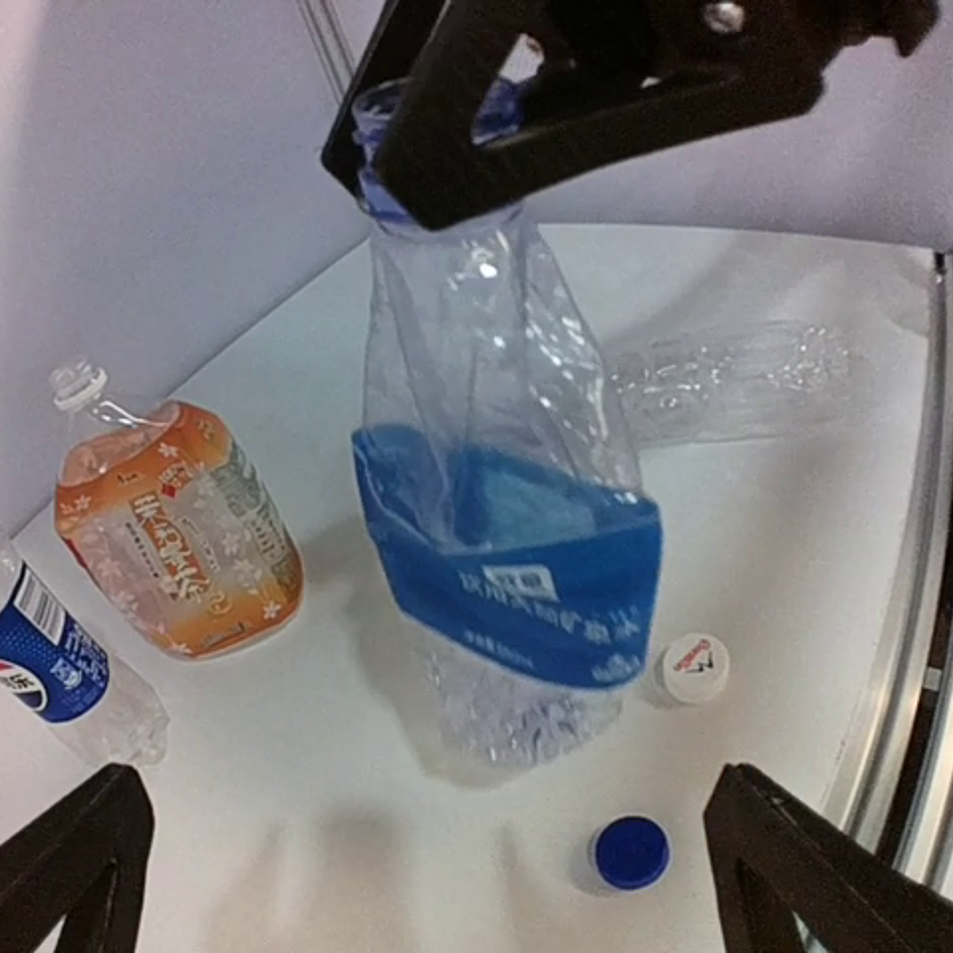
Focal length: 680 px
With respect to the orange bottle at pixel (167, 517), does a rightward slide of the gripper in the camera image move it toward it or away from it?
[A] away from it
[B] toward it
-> A
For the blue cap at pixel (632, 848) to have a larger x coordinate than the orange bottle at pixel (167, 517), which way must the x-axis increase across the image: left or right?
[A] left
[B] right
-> B
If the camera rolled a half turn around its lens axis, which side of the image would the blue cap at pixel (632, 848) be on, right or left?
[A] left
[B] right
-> A
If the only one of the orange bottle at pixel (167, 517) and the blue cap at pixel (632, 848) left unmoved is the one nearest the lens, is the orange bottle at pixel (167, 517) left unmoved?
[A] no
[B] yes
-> A
